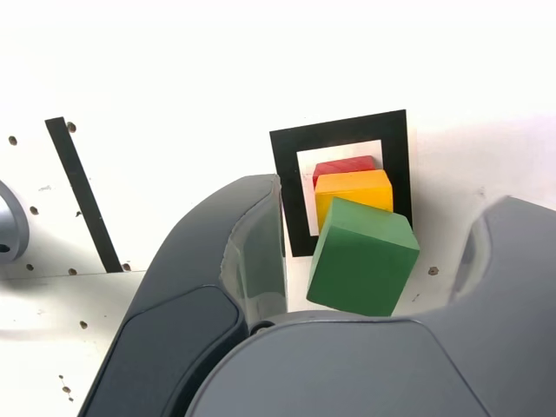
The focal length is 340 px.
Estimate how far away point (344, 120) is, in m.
0.24
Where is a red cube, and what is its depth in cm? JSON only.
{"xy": [344, 166], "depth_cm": 23.7}
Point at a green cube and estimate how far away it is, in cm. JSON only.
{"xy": [362, 258], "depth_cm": 14.9}
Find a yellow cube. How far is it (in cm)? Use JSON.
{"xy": [351, 195], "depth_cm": 17.9}
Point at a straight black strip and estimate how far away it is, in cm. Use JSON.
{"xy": [83, 195], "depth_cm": 30.6}
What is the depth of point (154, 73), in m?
0.26
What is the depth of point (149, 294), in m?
0.07
